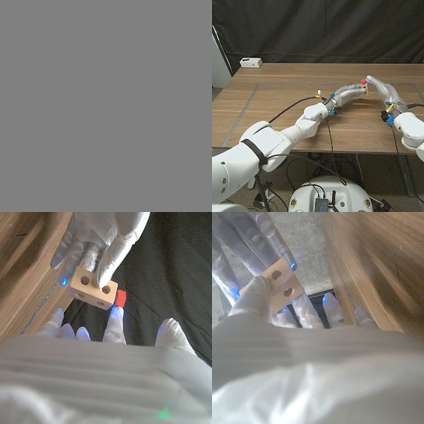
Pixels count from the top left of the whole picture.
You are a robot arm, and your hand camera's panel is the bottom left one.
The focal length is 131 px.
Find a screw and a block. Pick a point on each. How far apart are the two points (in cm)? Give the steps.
Screw: pixel (119, 299), depth ~ 18.3 cm
Block: pixel (94, 287), depth ~ 17.6 cm
Offset across the image ~ 3.8 cm
Depth offset = 18.3 - 17.6 = 0.7 cm
Distance = sqrt(offset across the image**2 + depth offset**2) = sqrt(3.8**2 + 0.7**2) = 3.9 cm
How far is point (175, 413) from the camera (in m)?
0.052
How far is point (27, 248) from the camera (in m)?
0.236
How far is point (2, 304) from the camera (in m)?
0.264
